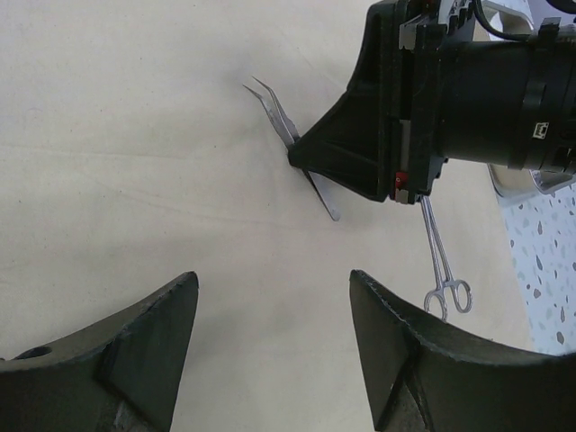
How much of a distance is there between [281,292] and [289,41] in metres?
0.192

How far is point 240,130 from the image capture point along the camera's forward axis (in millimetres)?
233

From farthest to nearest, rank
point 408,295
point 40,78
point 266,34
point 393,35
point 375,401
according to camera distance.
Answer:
point 408,295 > point 266,34 > point 40,78 > point 393,35 > point 375,401

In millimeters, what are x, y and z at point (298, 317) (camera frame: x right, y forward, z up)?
(3, 231, -65)

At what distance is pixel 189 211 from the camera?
0.203m

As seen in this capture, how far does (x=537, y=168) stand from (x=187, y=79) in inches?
7.79

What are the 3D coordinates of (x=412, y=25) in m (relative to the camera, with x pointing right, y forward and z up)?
(0.048, 0.142, 0.079)

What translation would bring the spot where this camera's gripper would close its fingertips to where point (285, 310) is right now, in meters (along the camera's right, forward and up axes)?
(0.003, 0.078, -0.035)

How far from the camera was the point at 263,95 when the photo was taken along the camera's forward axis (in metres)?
0.249

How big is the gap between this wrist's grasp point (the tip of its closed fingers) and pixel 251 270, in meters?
0.073

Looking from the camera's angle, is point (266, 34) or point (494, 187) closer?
point (266, 34)

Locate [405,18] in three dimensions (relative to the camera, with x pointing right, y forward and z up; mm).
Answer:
(46, 144, 83)

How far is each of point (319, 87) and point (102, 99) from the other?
0.162 meters

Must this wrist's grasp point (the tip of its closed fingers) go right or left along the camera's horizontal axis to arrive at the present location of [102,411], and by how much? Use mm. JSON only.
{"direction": "left", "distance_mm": 31}

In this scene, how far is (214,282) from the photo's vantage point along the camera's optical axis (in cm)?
20.4

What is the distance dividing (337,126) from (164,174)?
104 millimetres

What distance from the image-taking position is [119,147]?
18.8 cm

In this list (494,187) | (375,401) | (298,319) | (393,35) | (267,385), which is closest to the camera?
(375,401)

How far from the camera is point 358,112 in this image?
0.637 ft

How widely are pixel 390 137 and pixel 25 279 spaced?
185mm

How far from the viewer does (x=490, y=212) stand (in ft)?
1.326

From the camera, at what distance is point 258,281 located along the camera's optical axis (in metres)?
0.220

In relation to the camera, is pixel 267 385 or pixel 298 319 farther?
pixel 298 319

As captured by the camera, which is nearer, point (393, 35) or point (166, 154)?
point (393, 35)

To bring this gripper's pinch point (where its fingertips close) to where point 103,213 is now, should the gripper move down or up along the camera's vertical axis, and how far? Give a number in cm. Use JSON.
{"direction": "up", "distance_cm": 2.7}

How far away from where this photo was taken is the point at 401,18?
0.477ft

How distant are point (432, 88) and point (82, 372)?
6.09 inches
